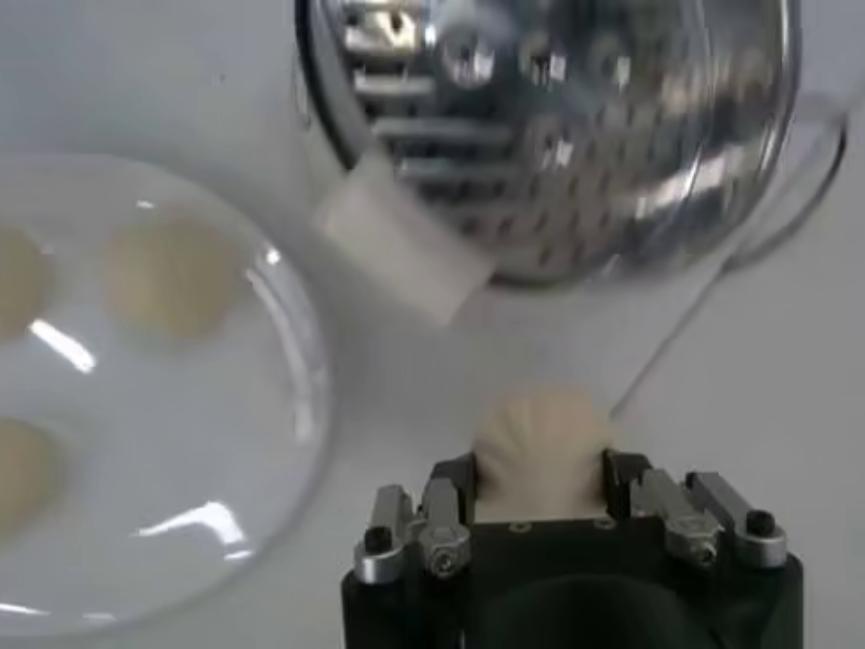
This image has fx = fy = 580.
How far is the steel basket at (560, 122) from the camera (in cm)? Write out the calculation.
Actual size ≈ 28.0 cm
Edge pixels: (332, 143), (781, 143)
Size in the image = 781 − 332 = 449 px
Distance from the camera = focal length × actual size / size in the image = 580 × 28.0 / 449 = 36.2 cm
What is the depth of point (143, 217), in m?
0.400
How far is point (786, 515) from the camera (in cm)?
72.4
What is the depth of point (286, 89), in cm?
44.4
